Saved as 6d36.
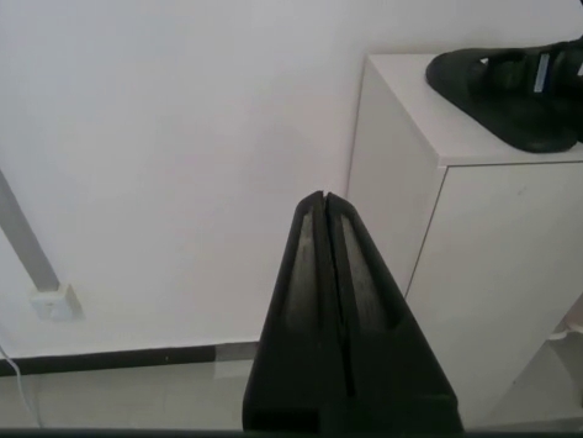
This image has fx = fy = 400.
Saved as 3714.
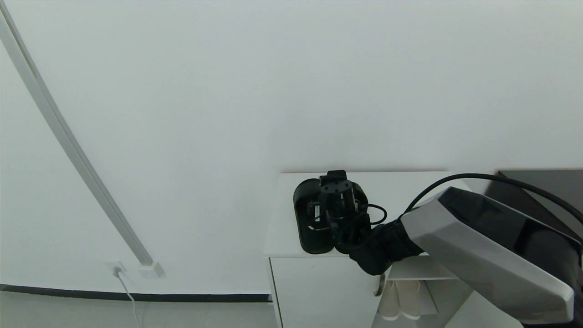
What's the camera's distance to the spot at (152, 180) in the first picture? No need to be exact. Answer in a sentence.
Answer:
Measured from the camera, the spot at (152, 180) in the first picture is 26 inches away.
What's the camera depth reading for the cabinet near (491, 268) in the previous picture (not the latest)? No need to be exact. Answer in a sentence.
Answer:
The distance between the camera and the cabinet near (491, 268) in the previous picture (not the latest) comes out to 17 inches.
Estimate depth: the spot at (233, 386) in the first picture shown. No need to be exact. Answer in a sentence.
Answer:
The spot at (233, 386) in the first picture shown appears at a camera distance of 37 inches.
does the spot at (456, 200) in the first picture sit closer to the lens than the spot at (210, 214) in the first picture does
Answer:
yep
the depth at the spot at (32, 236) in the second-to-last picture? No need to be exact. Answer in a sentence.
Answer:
The spot at (32, 236) in the second-to-last picture appears at a camera distance of 27 inches.
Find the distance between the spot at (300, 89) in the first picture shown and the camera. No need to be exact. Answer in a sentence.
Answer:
From the lens, the spot at (300, 89) in the first picture shown is about 23 inches away.
